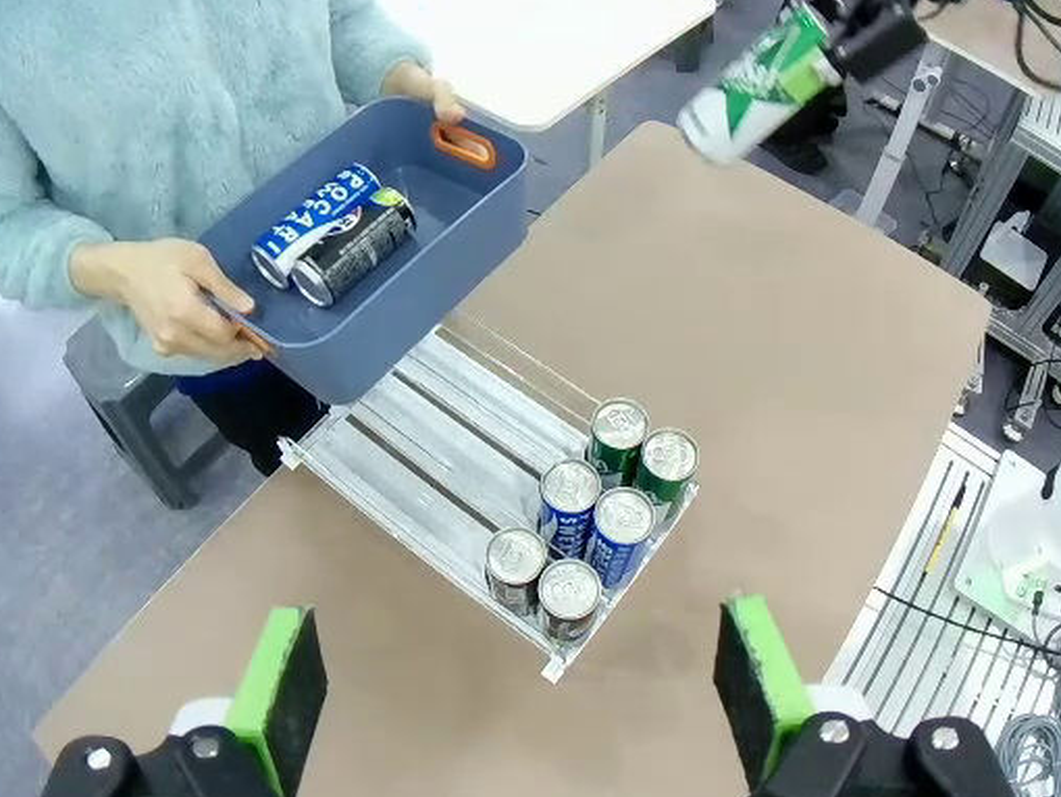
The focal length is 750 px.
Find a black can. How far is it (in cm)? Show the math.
Position in the image: (344, 256)
Endpoints: (301, 293), (406, 202)
Size in pixels = √((406 − 301)² + (293 − 202)²) = 139 px
Real size ≈ 12.5 cm
Depth = focal length × real size / size in pixels = 750 × 12.5 / 139 = 67.4 cm
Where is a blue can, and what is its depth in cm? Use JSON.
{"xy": [298, 232], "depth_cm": 65.5}
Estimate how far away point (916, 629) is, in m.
0.822
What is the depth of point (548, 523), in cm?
66.2
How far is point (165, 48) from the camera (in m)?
0.552
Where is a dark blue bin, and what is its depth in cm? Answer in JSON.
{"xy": [335, 350], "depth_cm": 56.0}
